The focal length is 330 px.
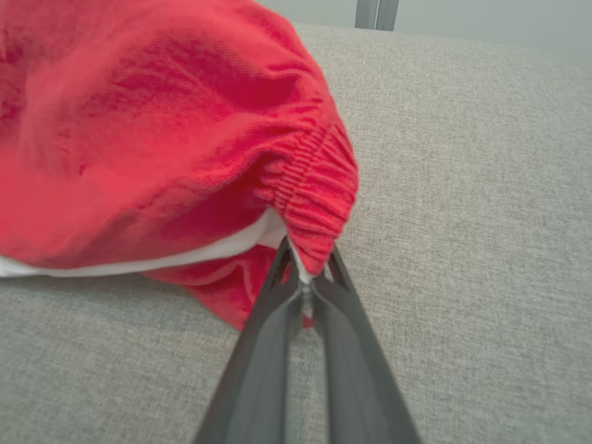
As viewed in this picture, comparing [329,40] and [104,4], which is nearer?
[104,4]

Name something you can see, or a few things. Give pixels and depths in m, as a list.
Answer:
- gathered elastic waistband [314,190]: 0.083 m

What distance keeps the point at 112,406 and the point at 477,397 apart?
13.0 centimetres

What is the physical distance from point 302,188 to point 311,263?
0.063 ft

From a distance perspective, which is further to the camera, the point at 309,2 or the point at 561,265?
the point at 309,2

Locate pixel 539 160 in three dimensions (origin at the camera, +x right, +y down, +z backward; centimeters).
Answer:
(14.1, -3.6, -18.7)

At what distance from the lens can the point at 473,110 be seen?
0.219 m

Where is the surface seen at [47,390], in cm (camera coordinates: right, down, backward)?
(-9.3, 6.3, -12.1)

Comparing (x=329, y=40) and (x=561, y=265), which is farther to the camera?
(x=329, y=40)

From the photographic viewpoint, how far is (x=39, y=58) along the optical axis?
0.133 metres

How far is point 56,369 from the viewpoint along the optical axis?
124 mm

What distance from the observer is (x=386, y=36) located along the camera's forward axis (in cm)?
31.5

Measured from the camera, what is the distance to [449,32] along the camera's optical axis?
57.7cm

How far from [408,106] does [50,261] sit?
0.216 metres

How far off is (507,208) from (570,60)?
23.7cm

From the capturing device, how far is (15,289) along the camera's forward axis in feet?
0.467

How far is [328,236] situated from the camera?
0.279 ft

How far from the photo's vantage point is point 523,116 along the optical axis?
0.709ft
